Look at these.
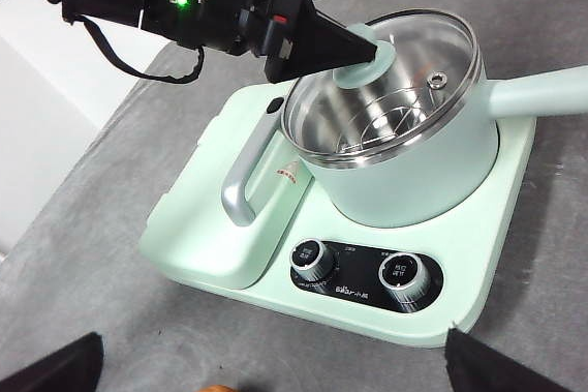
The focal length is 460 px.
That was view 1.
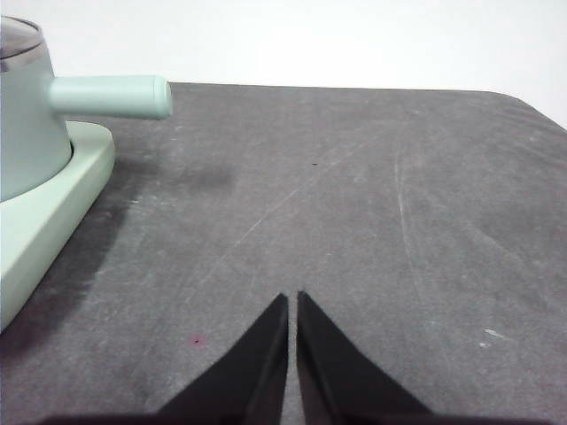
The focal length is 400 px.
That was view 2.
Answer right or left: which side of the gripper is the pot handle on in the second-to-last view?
Right

